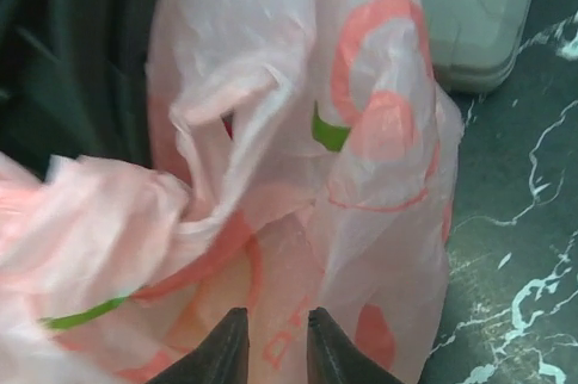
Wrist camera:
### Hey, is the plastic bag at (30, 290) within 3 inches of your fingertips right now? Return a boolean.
True

